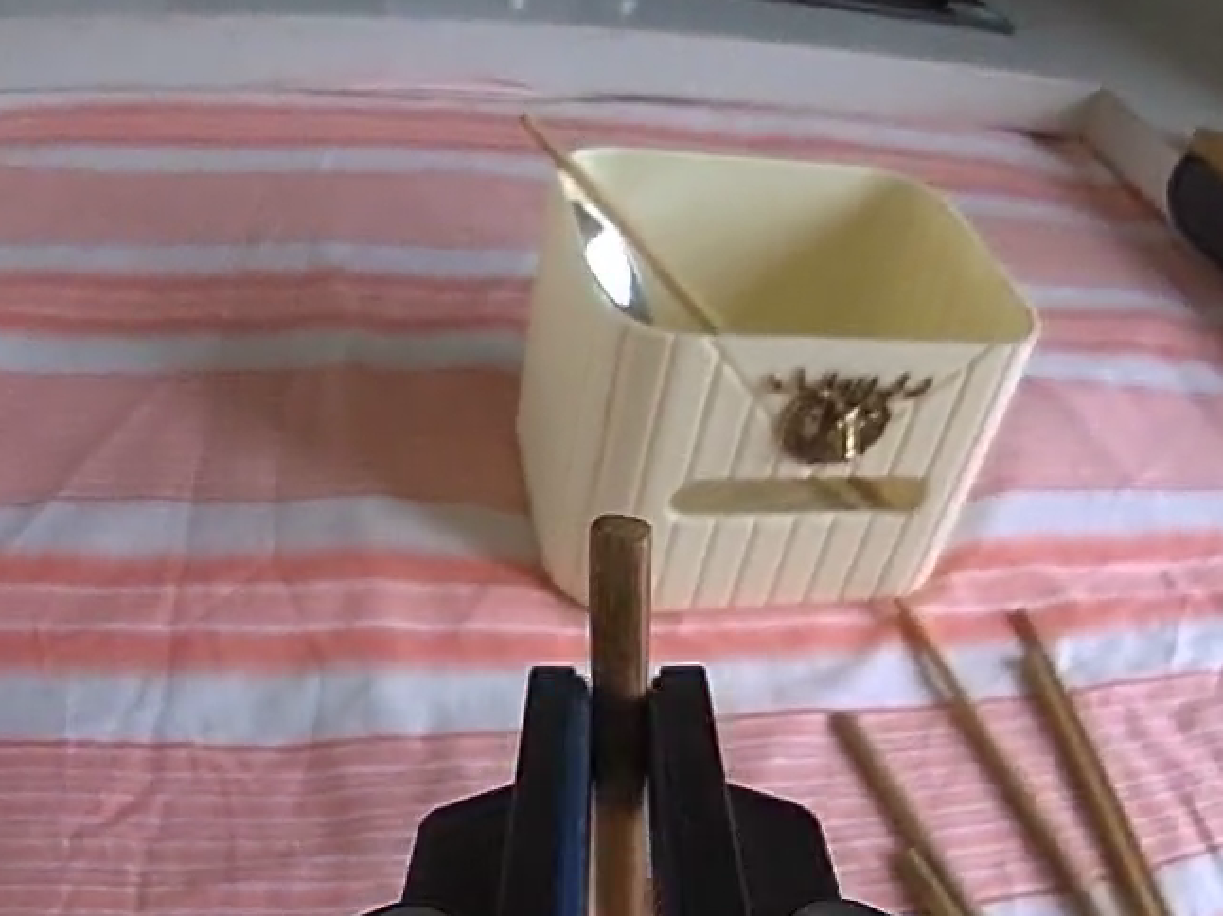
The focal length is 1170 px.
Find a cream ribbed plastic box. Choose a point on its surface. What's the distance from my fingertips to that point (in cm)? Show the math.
Where the fingertips would meet: pixel (603, 709), depth ≈ 13.1 cm
Cream ribbed plastic box: pixel (799, 455), depth ≈ 38.9 cm
Forward = object depth - fingertip depth = 38.9 - 13.1 = 25.8 cm
Right of the fingertips ≈ 6.5 cm
Down from the fingertips ≈ -1.8 cm
Distance = sqrt(forward^2 + right^2 + down^2) = sqrt(25.8^2 + 6.5^2 + (-1.8)^2) = 26.7 cm
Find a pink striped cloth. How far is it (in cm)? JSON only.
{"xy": [105, 583], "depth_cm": 38.8}
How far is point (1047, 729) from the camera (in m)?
0.410
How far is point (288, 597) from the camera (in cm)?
40.0
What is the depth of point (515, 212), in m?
0.638
